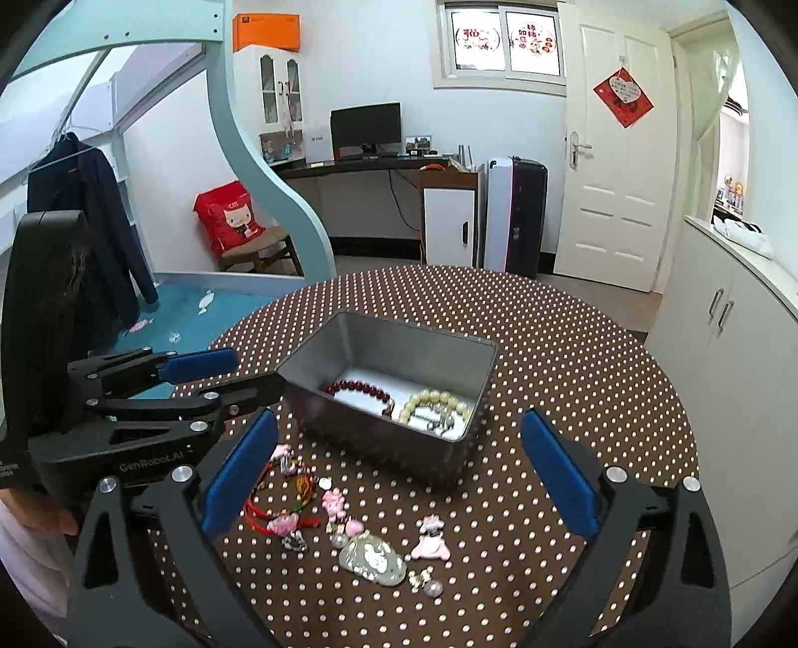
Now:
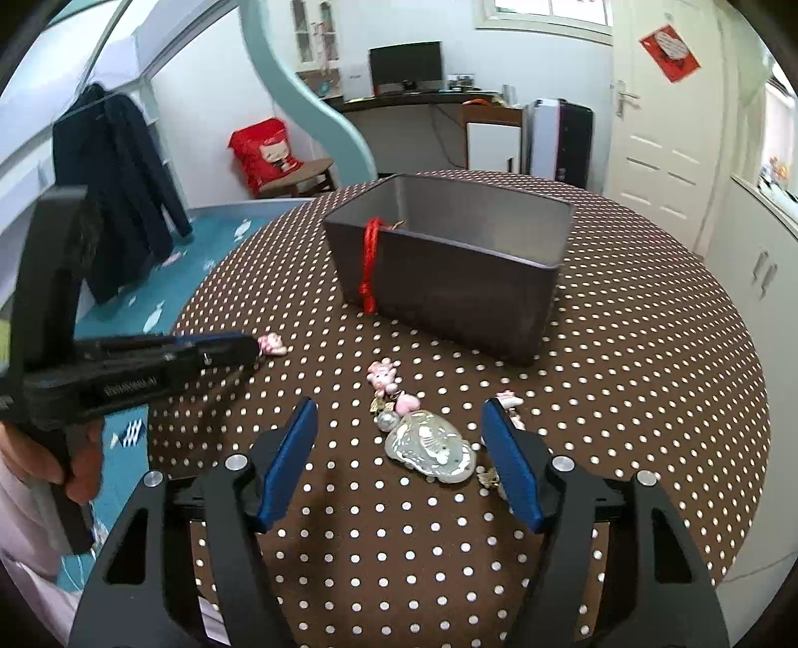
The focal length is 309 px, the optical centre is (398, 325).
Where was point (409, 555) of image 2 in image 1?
[363, 631]
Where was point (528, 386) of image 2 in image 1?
[452, 507]
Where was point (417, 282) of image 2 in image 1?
[356, 433]
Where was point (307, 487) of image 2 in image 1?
[285, 586]
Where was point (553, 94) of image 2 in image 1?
[508, 151]
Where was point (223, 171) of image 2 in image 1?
[188, 235]
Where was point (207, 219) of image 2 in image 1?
[172, 286]
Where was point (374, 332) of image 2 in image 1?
[326, 462]
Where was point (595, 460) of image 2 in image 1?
[506, 563]
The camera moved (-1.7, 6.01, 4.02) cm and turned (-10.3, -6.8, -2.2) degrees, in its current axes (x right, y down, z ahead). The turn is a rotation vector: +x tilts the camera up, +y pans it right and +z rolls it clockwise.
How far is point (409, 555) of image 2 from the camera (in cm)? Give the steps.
Match in image 1: (363, 631)
Lens distortion: too large to triangulate
Estimated depth ≈ 10.4 cm
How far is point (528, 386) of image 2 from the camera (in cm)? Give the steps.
Match in image 1: (452, 507)
Lens distortion: too large to triangulate
Estimated depth ≈ 15.9 cm
